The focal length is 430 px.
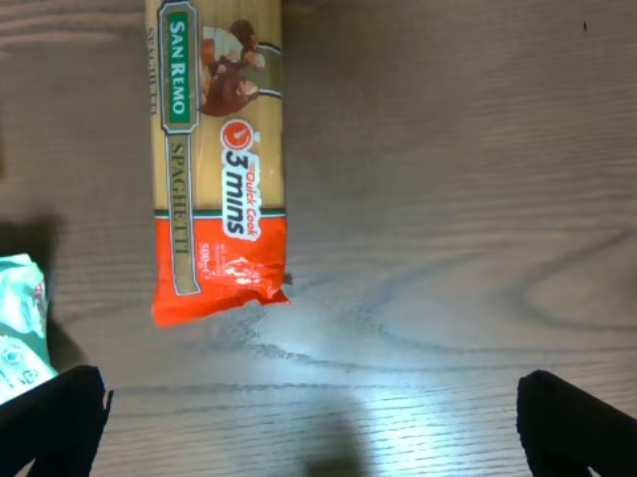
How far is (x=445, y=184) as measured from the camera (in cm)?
30.4

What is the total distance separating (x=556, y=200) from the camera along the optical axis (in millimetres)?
307

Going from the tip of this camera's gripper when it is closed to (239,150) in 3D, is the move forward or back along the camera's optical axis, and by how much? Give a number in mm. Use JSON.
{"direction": "forward", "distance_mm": 172}

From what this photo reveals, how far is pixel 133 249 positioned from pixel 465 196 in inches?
9.34

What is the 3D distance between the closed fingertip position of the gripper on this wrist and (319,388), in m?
0.23

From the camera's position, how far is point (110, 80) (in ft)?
0.96

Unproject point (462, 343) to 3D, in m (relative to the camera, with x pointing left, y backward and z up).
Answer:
(-0.104, -0.314, -0.077)

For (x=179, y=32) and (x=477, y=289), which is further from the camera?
(x=477, y=289)

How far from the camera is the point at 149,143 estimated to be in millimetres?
296

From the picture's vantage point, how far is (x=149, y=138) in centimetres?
29.6

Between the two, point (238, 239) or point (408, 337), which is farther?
point (408, 337)

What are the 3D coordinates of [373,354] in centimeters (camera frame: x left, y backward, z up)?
(-4.0, -31.3, -8.4)

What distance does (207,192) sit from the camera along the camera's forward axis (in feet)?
0.87

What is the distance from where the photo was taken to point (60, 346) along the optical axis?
1.006ft

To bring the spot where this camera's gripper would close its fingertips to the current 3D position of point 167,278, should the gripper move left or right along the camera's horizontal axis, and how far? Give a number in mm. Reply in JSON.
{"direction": "left", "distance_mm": 94}

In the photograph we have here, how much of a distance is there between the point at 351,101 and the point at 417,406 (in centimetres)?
22.5

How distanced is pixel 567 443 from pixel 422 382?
0.25 m

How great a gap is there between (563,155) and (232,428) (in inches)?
12.14

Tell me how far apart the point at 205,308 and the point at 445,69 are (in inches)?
9.03

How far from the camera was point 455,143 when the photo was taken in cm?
30.2

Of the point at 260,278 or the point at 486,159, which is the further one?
the point at 486,159

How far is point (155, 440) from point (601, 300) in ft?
1.12

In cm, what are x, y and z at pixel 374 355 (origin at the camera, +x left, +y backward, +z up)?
(-4.1, -31.3, -8.5)

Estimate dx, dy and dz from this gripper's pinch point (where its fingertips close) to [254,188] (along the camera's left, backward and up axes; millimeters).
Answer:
(38, -176, 65)

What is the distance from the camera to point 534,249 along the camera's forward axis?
310 millimetres
